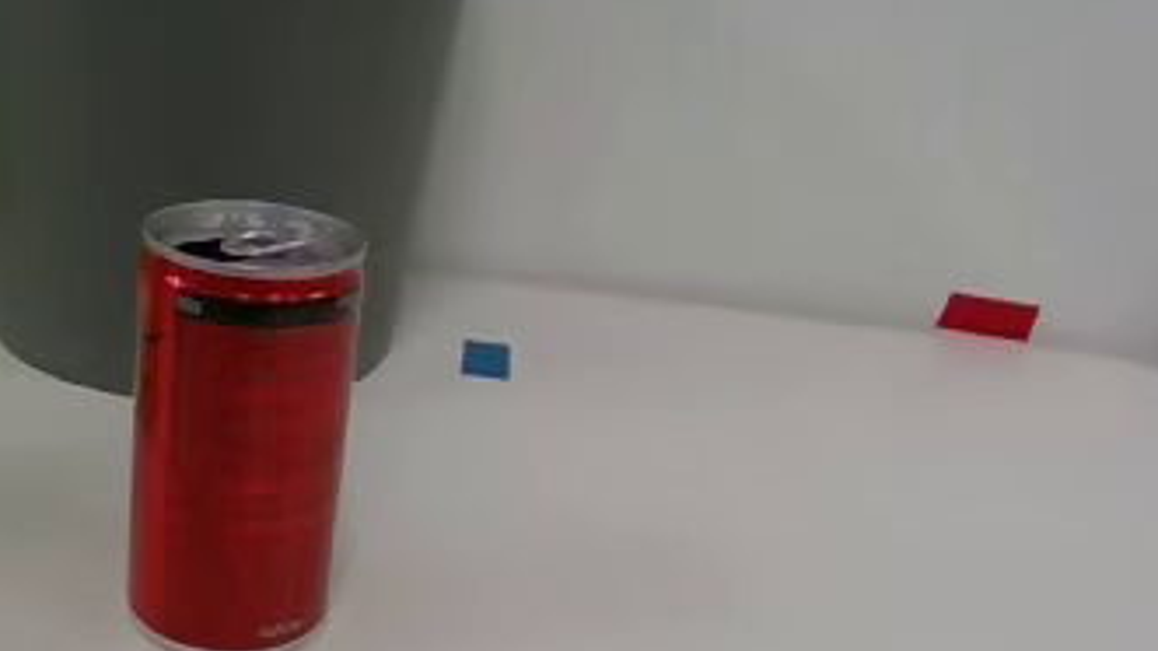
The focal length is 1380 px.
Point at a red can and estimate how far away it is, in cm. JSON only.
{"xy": [246, 428], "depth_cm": 31.4}
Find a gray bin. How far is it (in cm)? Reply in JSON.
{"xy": [211, 29], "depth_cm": 42.3}
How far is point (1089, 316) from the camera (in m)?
0.653
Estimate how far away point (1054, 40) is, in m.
0.602
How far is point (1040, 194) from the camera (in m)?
0.630
